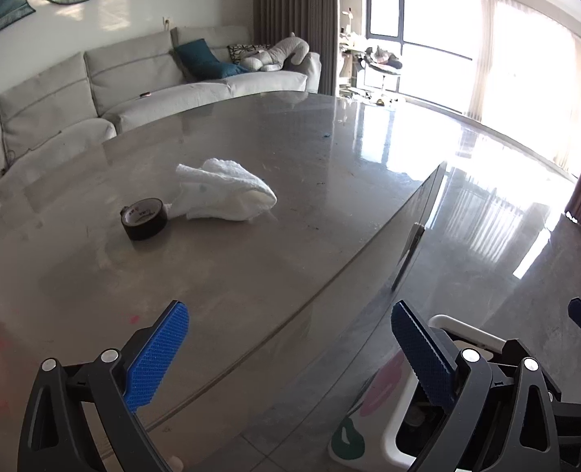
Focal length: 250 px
measured depth of the grey table @ (245, 273): 7.2 in
3D distance between the surface at (168, 110) and the crumpled white paper towel @ (226, 190): 46.5 in
deeper of the surface at (144, 196) and the black tape roll: The surface at (144, 196)
camera range to the grey sofa @ (104, 85): 43.3 in
camera depth of the surface at (181, 237): 8.4 in
depth reading for the surface at (225, 133): 17.0 in
